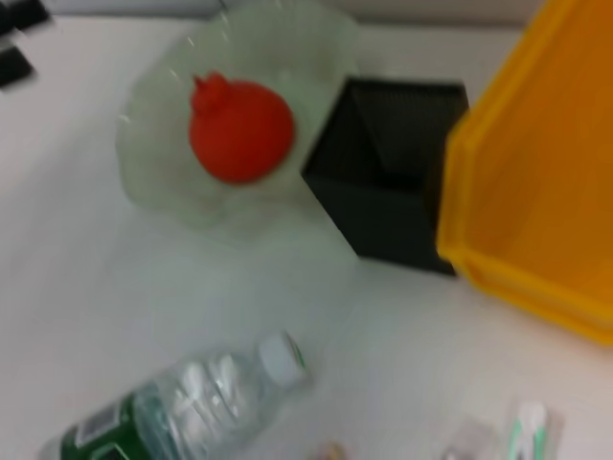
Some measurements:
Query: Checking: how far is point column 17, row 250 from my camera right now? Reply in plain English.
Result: From the viewpoint of this photo, point column 17, row 250 is 21.1 in away.
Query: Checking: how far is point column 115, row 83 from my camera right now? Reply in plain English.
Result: From the viewpoint of this photo, point column 115, row 83 is 24.2 in away.
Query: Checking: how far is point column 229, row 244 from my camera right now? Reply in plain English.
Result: From the viewpoint of this photo, point column 229, row 244 is 17.6 in away.
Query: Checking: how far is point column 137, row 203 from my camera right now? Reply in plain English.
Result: From the viewpoint of this photo, point column 137, row 203 is 18.9 in away.
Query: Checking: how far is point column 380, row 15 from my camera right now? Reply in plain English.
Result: From the viewpoint of this photo, point column 380, row 15 is 20.2 in away.
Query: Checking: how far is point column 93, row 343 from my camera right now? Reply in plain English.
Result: From the viewpoint of this photo, point column 93, row 343 is 17.6 in away.
